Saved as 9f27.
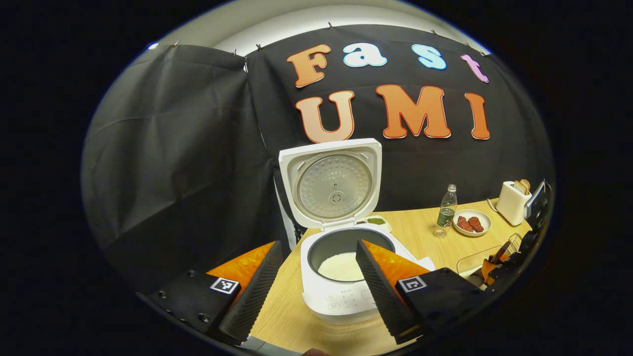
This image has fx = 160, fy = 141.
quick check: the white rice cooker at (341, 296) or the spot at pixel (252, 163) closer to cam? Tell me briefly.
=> The white rice cooker at (341, 296) is nearer.
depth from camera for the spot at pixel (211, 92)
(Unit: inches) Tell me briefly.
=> Around 22.3 inches.
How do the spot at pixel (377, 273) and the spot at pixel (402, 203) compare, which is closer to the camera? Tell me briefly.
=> The spot at pixel (377, 273), I think.
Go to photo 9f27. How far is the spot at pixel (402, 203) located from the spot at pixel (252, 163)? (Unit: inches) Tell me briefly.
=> approx 34.4 inches
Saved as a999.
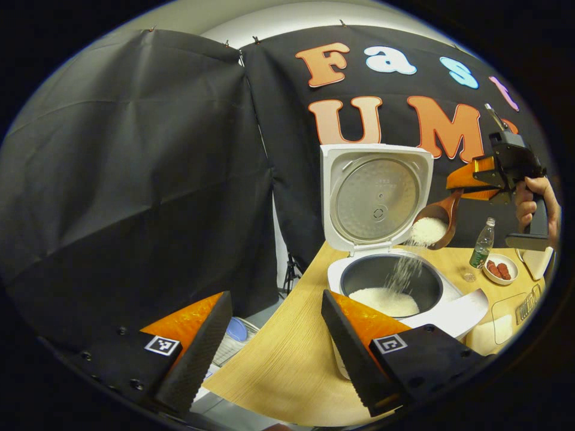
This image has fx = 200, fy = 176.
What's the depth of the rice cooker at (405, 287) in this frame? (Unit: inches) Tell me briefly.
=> Approximately 14.2 inches.
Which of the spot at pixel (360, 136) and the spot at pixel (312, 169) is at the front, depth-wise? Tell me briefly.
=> The spot at pixel (360, 136) is nearer.
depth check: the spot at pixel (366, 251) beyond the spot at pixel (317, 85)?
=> No
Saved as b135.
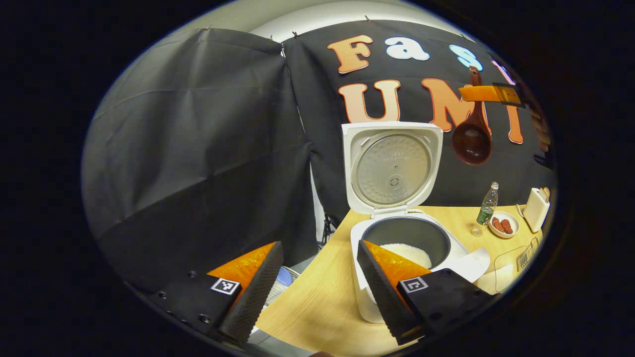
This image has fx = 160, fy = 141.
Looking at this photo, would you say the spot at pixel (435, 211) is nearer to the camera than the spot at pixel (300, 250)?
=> Yes
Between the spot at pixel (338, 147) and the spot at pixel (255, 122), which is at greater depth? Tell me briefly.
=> My answer is the spot at pixel (338, 147).
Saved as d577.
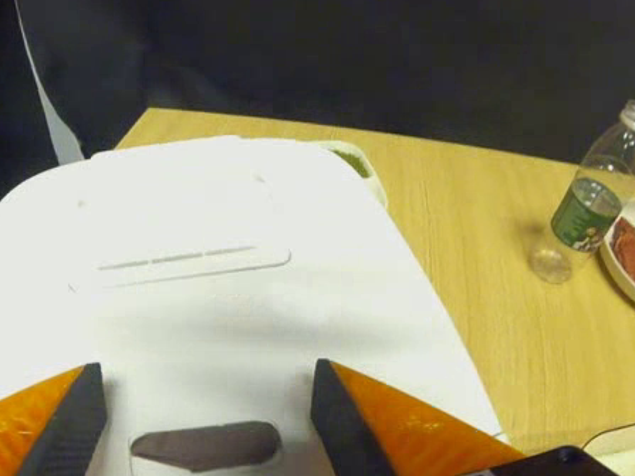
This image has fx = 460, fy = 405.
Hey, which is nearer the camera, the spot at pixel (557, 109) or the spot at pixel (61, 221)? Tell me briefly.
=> The spot at pixel (61, 221) is closest.
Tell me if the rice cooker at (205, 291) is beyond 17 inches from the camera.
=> No
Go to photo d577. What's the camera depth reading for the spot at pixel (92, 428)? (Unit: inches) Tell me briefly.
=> Depth: 5.0 inches.
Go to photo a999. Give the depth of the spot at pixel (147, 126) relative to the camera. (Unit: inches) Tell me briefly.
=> Close to 15.5 inches.
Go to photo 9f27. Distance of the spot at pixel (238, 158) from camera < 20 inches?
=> No
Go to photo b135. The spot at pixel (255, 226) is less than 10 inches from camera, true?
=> No
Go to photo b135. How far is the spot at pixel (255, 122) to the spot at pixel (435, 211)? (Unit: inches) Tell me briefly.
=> Best guess: 36.7 inches.
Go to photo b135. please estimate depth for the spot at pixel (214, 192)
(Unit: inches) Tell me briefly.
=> Depth: 19.2 inches.
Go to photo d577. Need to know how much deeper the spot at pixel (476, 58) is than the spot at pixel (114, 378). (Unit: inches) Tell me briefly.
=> That's about 16.5 inches.
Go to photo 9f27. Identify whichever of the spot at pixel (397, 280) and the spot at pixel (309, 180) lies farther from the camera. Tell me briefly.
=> I'd go with the spot at pixel (309, 180).
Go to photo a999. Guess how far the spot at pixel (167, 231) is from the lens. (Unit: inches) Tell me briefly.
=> Somewhere near 19.6 inches.
